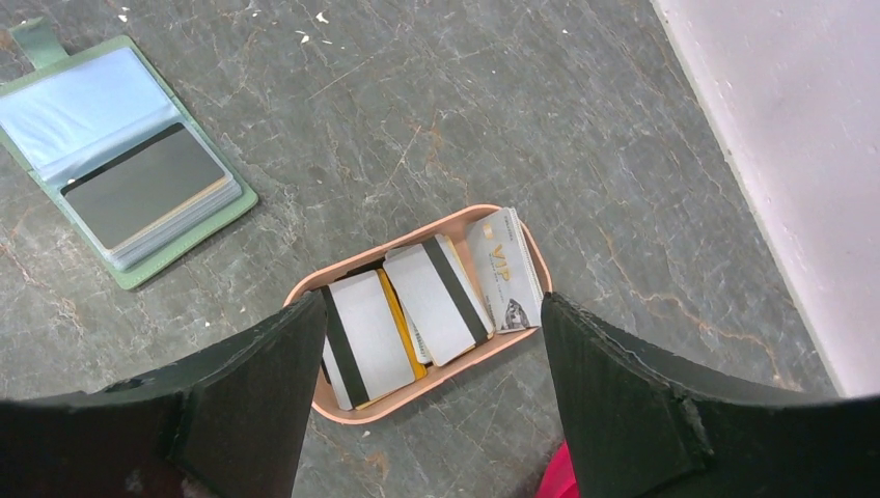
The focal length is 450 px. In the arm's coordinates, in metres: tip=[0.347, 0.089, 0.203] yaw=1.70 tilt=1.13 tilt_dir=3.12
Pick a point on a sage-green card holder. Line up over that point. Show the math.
Sage-green card holder: pixel (92, 104)
Spot straight below the gripper: (359, 326)
Gap right in the picture ≈ -0.187 m
Gap up in the picture ≈ 0.148 m
Picture right, in the arm's axes = (cos(yaw), sin(yaw)) = (cos(1.70), sin(1.70)) = (-0.129, 0.992)
Picture up, in the arm's axes = (-sin(yaw), cos(yaw)) = (-0.992, -0.129)
Move = gap right * picture right + gap up * picture up = -0.187 * (-0.129, 0.992) + 0.148 * (-0.992, -0.129) = (-0.123, -0.205) m
Target = tip + move = (0.347, 0.089) + (-0.123, -0.205) = (0.224, -0.116) m
Distance to move = sqrt((-0.123)^2 + (-0.205)^2) = 0.239 m
Lined up to begin with (within 0.02 m)? 0.239 >= 0.02, so no
